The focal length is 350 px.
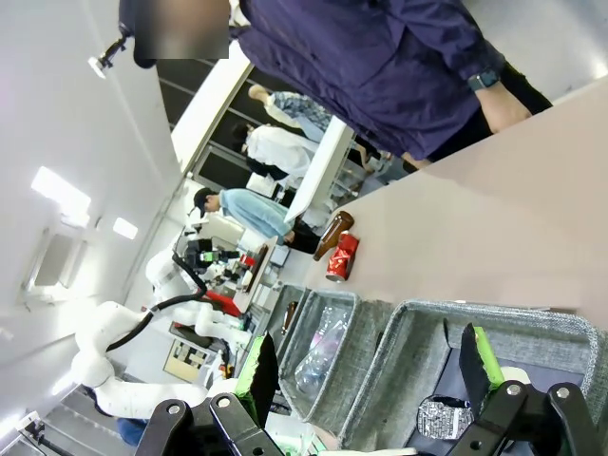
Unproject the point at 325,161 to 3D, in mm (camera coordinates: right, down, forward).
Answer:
(161, -470, 2090)

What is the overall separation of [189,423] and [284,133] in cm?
387.0

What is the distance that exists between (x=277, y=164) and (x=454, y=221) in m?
3.538

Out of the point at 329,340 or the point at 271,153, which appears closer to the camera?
the point at 329,340

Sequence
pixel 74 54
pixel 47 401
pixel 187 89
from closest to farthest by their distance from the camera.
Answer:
pixel 74 54 < pixel 47 401 < pixel 187 89

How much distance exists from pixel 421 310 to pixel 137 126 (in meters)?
3.658

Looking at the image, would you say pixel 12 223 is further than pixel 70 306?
No

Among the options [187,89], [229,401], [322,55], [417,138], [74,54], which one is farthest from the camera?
[187,89]

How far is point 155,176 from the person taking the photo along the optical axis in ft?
15.001

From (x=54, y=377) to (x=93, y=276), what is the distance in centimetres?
137.4

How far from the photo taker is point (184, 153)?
5943 mm

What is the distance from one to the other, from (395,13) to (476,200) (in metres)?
0.320

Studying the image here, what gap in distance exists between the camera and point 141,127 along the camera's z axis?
3.372 metres

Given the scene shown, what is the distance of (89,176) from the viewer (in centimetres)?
273.0

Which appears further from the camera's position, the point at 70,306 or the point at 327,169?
the point at 70,306

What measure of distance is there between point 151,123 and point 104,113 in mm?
1144

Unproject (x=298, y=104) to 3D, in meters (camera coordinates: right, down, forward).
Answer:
(-0.004, -1.371, 3.384)

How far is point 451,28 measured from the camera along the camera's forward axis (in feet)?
1.351

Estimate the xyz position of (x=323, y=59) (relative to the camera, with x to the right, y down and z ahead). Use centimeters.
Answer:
(4.6, -33.9, 59.7)

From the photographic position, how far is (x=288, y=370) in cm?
75.2

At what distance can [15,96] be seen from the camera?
1358mm

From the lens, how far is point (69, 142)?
2.174m

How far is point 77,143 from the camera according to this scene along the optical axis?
2.286 meters
